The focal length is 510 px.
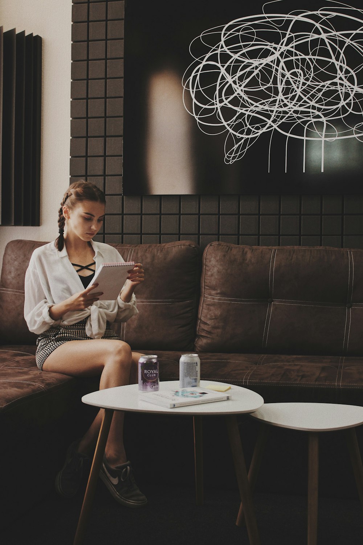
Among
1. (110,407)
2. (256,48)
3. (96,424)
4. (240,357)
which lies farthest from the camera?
(256,48)

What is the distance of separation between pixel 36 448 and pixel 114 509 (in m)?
0.38

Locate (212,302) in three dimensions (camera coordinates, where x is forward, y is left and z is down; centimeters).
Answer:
(279, -17, 16)

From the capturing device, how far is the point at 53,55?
3.39 m

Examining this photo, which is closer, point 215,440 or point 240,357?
point 215,440

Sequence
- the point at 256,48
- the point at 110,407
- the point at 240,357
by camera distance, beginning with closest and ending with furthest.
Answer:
the point at 110,407
the point at 240,357
the point at 256,48

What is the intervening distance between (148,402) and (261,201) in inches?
71.1

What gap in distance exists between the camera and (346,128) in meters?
2.99

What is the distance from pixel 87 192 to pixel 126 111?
1059 mm

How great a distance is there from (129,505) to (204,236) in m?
1.71

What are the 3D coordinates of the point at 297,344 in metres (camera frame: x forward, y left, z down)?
(2.65, -0.60, 0.38)

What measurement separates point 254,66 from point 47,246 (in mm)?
1666

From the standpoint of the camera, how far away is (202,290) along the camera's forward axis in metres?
2.86

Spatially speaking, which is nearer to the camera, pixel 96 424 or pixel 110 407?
pixel 110 407

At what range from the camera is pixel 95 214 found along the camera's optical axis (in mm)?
2402

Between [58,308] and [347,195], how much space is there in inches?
72.1

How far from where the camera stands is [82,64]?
331cm

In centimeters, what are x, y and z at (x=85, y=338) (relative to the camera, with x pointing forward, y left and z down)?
(231, 44, 30)

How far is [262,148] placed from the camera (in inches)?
121

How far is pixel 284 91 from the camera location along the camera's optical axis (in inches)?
119

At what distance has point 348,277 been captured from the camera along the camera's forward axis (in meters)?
2.68

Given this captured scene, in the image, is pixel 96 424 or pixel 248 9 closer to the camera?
pixel 96 424

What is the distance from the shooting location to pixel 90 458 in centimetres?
207
